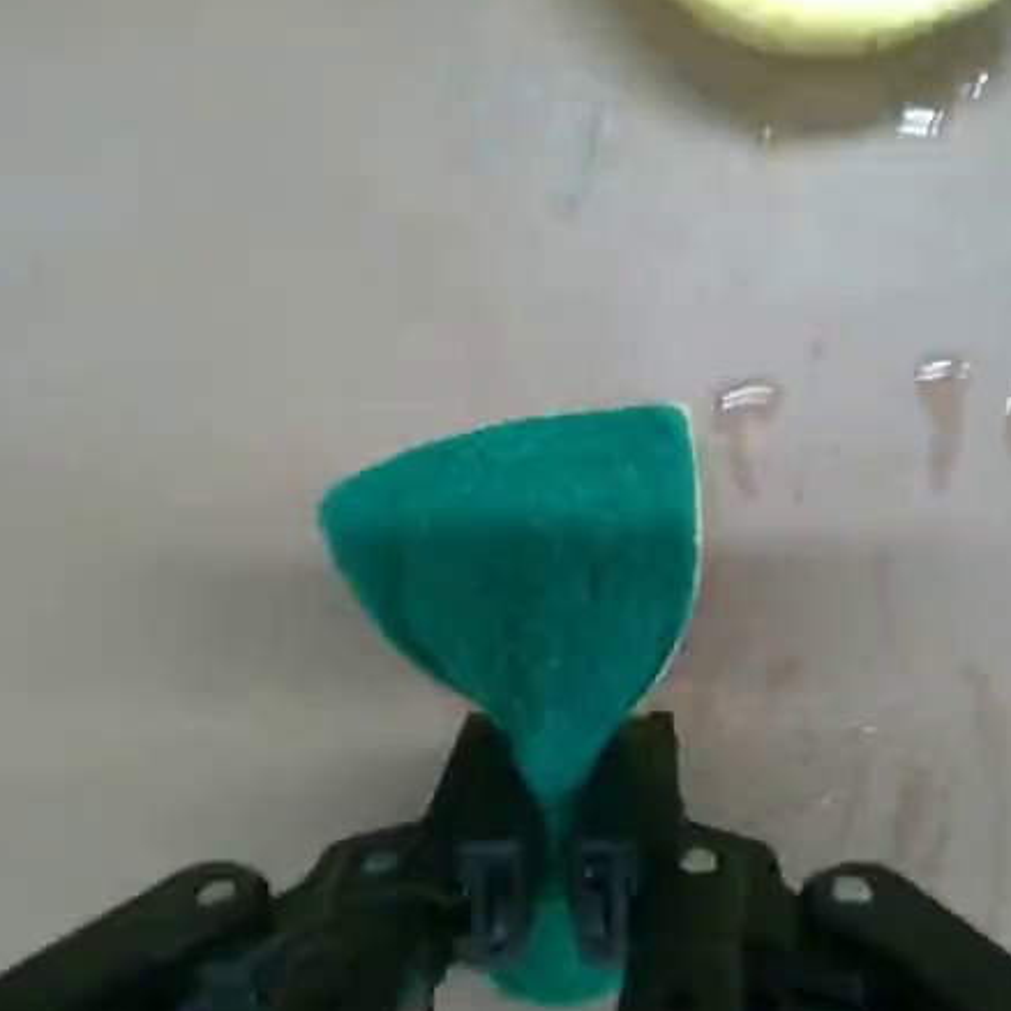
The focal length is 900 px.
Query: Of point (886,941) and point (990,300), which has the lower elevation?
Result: point (990,300)
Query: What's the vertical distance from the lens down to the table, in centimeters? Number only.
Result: 21
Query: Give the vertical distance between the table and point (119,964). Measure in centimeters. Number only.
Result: 13
